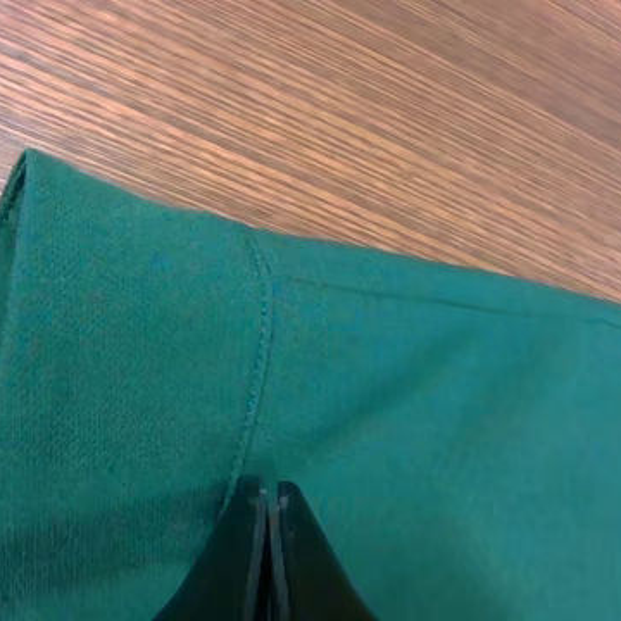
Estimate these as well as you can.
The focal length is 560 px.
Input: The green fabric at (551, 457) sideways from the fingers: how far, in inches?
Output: Estimate: 2.6 in right.
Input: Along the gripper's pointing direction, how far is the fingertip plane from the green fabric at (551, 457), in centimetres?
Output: About 3.4 cm, forward only.
